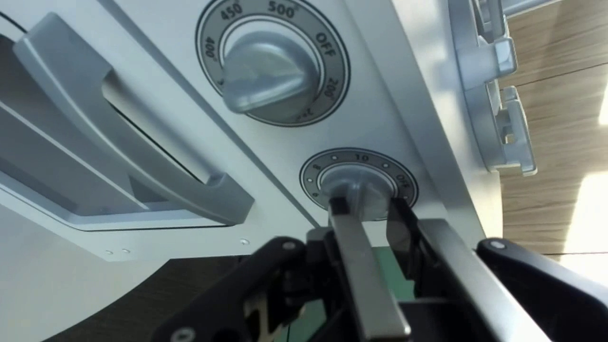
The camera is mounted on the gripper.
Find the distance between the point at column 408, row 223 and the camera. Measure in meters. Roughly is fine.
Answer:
0.15
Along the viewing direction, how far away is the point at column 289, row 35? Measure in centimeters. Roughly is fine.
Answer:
12
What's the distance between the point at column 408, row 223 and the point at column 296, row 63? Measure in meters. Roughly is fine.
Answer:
0.08
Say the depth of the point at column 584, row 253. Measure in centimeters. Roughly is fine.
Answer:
131
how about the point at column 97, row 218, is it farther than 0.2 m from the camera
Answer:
Yep.
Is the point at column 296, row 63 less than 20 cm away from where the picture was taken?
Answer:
Yep.
